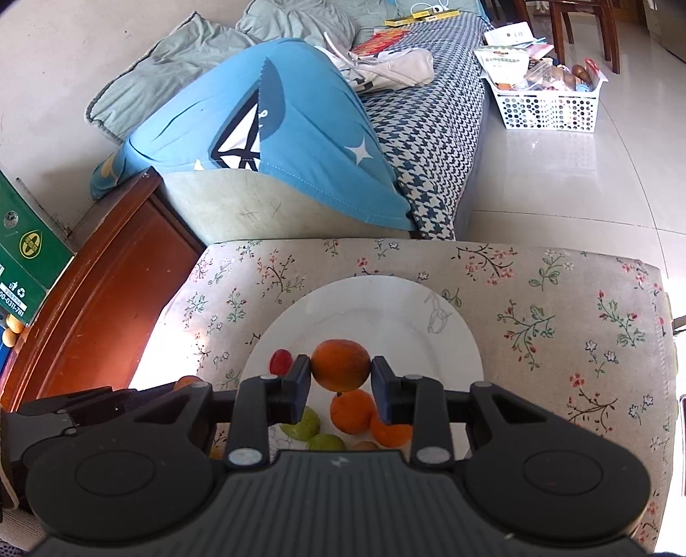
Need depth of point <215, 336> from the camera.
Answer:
Roughly 331 mm.
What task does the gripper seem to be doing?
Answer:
It seems to be picking up an orange fruit from the plate or placing it there.
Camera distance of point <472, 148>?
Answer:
Somewhere near 610 mm.
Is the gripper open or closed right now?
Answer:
The gripper is partly closed, with its jaws on either side of an orange fruit.
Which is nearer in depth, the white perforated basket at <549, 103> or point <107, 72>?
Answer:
I'd say point <107, 72>.
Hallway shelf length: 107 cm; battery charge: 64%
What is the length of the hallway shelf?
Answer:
107 cm
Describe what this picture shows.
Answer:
A black gripper holds an orange fruit over a white plate of fruit on a floral cloth, with a sofa covered in blue and patterned fabric and a white basket on the tiled floor behind.
